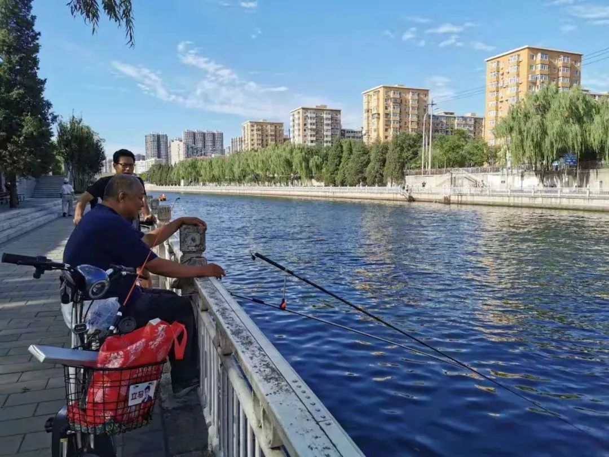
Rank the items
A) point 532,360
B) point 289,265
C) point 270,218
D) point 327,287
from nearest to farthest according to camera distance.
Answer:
point 532,360 → point 327,287 → point 289,265 → point 270,218

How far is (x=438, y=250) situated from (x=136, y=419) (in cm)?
1492

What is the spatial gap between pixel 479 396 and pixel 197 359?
3.72 metres

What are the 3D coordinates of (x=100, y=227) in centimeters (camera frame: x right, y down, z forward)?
(-113, -1, 267)

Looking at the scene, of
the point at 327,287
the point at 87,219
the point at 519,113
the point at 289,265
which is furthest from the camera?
the point at 519,113

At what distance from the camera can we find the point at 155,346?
2.15m

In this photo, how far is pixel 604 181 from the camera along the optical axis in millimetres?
35812

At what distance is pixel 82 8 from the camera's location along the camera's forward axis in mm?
5691

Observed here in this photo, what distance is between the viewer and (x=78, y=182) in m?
44.6

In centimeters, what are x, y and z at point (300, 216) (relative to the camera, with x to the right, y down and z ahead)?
(-28, -76, 3172)

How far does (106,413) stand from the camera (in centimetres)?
210

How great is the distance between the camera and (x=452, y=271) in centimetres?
1255

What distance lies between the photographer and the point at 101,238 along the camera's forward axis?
2.68 meters

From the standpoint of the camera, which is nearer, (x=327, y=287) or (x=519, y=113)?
(x=327, y=287)

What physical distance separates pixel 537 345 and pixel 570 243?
11.7m

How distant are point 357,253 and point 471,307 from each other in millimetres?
6979

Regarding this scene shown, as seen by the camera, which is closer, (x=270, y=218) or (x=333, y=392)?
(x=333, y=392)

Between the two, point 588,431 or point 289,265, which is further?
point 289,265

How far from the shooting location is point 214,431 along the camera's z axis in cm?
271

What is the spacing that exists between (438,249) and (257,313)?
9.29m

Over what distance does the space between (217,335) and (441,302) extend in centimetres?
765

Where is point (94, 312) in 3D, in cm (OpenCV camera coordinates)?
(-103, 41, 238)

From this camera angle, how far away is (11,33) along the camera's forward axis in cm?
2047
